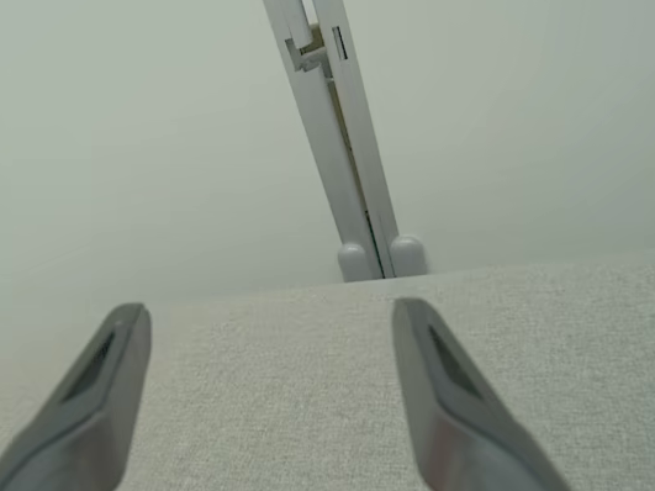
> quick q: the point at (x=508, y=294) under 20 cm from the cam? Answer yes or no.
No.
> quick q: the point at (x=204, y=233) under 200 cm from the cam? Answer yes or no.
Yes.
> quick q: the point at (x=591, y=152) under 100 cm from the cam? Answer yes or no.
Yes.
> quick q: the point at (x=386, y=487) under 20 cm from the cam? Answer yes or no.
No.
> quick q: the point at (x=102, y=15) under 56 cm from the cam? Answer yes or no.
No.
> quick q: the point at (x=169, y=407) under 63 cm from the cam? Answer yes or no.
Yes.
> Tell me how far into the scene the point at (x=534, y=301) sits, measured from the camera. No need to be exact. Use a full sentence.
In camera coordinates, the point at (x=534, y=301) has a depth of 42 cm.
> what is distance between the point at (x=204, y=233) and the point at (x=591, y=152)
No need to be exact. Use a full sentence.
The point at (x=591, y=152) lies at a distance from the point at (x=204, y=233) of about 49 cm.
